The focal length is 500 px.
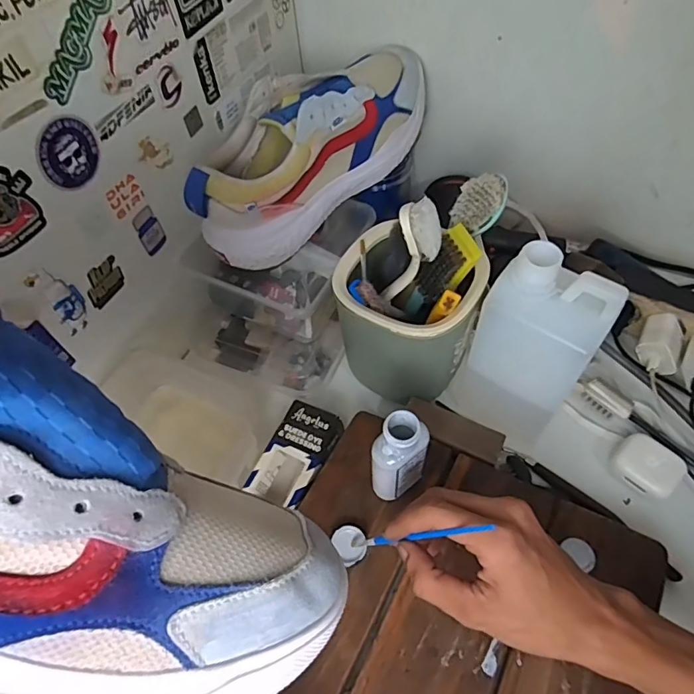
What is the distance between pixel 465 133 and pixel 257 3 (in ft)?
0.88

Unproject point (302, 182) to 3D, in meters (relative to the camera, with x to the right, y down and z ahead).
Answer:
(-0.041, -0.153, 0.462)

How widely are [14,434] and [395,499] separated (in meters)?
0.33

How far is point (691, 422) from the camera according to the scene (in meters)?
0.47

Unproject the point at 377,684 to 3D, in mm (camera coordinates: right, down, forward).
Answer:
(22, 244, 362)

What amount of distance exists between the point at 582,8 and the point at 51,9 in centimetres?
43.1

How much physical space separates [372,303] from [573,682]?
31.4cm

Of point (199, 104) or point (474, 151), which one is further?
point (474, 151)

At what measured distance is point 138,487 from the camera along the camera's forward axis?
17.4 cm

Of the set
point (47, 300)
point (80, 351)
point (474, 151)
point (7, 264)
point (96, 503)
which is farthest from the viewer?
point (474, 151)

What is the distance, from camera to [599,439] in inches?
19.57

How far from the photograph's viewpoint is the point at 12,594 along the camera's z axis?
14.8 centimetres

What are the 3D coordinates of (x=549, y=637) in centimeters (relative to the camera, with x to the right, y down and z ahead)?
(11.9, 17.1, 29.4)

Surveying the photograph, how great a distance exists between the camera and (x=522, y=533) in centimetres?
30.0

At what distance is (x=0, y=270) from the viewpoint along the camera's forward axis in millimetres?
354

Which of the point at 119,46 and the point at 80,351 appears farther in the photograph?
the point at 80,351

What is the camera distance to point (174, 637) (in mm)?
168

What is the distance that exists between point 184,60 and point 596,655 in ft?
1.78

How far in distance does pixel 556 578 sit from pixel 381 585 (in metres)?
0.15

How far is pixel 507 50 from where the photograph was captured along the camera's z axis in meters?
0.51

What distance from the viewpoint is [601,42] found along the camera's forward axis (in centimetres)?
46.2

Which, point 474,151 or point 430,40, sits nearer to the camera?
point 430,40

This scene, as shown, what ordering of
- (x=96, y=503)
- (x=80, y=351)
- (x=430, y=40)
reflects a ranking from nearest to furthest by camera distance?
1. (x=96, y=503)
2. (x=80, y=351)
3. (x=430, y=40)
